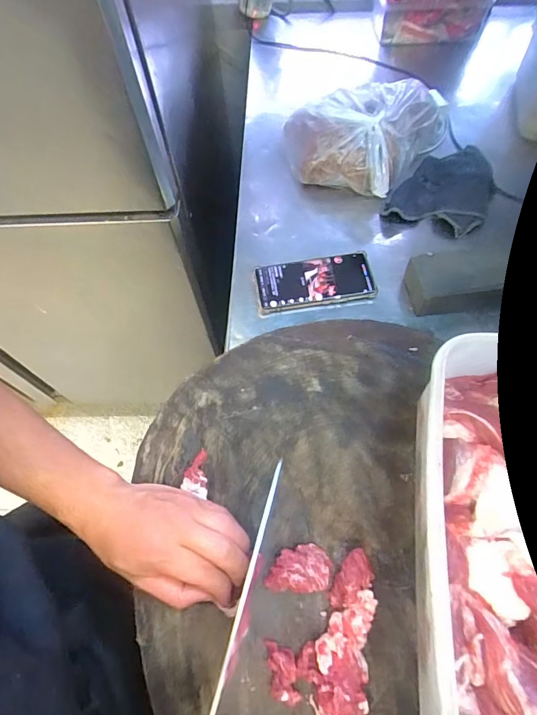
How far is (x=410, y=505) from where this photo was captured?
1.215 ft

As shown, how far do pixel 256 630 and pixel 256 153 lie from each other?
738 mm

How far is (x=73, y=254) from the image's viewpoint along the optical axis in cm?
65.9

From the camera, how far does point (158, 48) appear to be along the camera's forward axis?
3.168 feet

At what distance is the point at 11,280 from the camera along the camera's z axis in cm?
71.7

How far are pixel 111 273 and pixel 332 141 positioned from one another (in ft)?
1.382

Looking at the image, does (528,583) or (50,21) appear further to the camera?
(50,21)

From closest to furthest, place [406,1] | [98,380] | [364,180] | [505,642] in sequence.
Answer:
[505,642], [364,180], [406,1], [98,380]

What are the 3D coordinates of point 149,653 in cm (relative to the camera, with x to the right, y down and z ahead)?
(-9.6, 23.9, 33.0)

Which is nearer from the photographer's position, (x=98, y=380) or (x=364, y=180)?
(x=364, y=180)

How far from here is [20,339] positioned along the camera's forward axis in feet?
2.819

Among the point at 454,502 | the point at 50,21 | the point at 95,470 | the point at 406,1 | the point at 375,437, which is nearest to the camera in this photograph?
the point at 454,502

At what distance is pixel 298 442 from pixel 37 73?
0.526 meters

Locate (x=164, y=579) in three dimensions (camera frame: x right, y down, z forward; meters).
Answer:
(-0.081, 0.173, 0.319)

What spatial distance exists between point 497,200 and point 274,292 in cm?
39.8

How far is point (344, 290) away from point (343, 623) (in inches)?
15.62

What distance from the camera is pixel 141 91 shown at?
0.449 m

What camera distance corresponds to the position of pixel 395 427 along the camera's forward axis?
0.402m

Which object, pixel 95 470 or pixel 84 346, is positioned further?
pixel 84 346

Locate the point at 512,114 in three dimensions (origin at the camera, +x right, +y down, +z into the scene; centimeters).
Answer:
(45.2, -45.0, 75.6)

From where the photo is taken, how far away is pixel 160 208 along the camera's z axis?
1.850ft

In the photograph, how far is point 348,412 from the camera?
414mm

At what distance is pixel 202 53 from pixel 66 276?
0.709m
